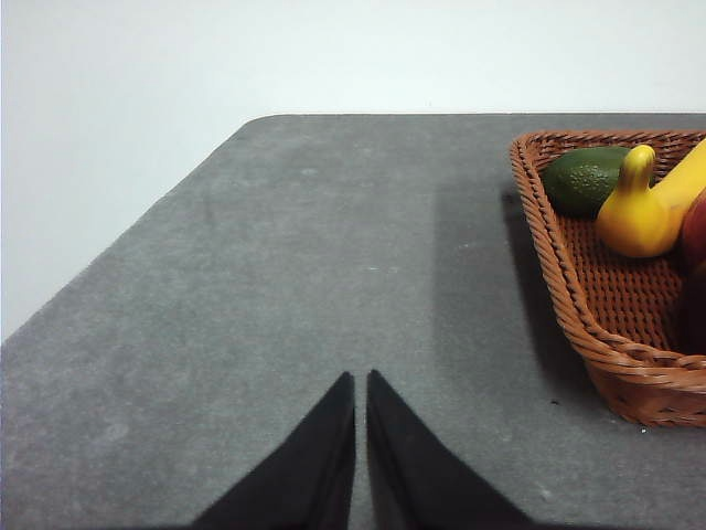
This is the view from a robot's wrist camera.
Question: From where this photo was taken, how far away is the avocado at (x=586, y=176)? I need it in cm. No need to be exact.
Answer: That's 38 cm.

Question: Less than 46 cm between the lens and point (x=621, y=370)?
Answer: Yes.

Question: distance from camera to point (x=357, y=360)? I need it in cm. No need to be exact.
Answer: Its depth is about 30 cm.

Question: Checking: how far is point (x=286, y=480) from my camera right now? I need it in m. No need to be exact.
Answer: Around 0.08 m.

